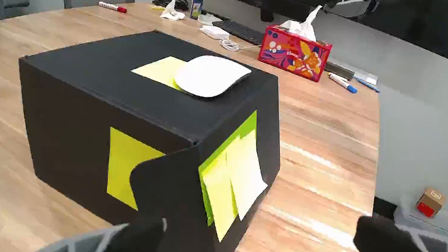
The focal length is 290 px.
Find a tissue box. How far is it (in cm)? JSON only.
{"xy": [285, 49], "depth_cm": 97.8}
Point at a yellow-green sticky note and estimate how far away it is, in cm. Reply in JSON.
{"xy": [128, 153], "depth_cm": 25.2}
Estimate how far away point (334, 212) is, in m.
0.444
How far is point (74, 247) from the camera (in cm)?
7.4
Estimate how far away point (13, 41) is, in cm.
62.2
